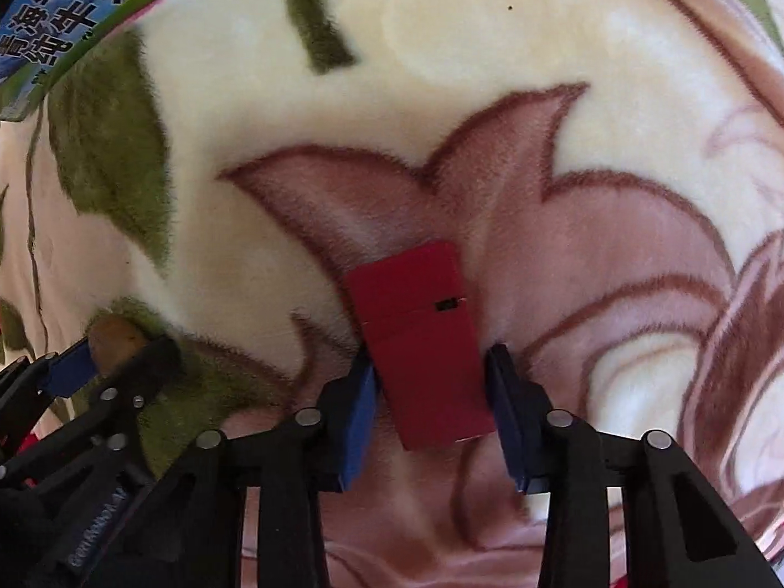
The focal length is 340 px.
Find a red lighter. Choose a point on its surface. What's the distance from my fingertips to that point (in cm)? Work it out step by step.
Where the fingertips would meet: at (435, 358), depth ≈ 12.9 cm
Red lighter: at (412, 307), depth ≈ 8.9 cm
Ahead = object depth − fingertip depth = 8.9 − 12.9 = -4.0 cm
Right of the fingertips ≈ -0.6 cm
Down from the fingertips ≈ -2.5 cm
Straight-line distance = √(ahead² + right² + down²) = √((-4.0)² + (-0.6)² + (-2.5)²) = 4.8 cm
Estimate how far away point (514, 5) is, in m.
0.086
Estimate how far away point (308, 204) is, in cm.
9.7
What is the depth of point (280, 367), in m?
0.104
